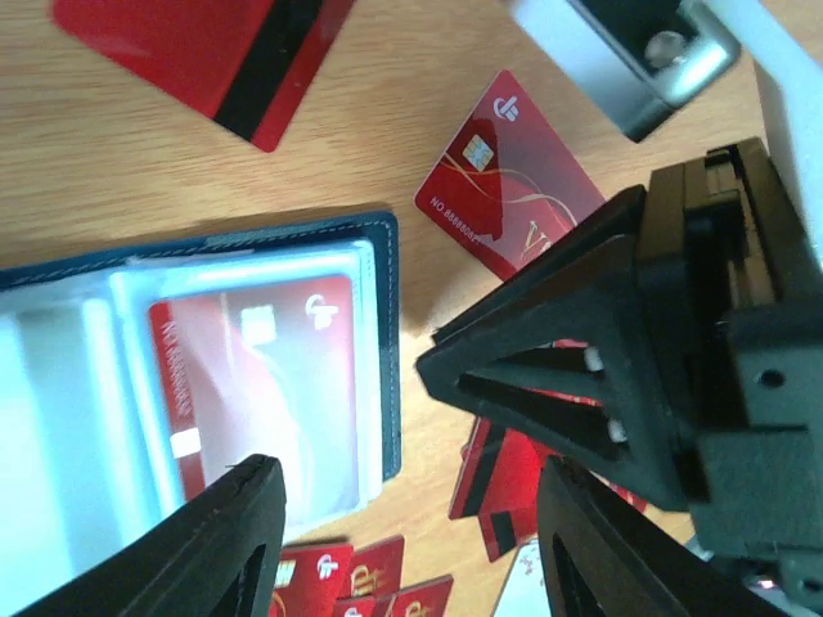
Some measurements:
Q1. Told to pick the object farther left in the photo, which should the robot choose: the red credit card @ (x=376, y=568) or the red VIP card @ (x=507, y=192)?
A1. The red credit card

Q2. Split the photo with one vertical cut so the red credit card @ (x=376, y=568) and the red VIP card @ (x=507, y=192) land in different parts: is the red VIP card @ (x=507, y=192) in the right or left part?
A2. Right

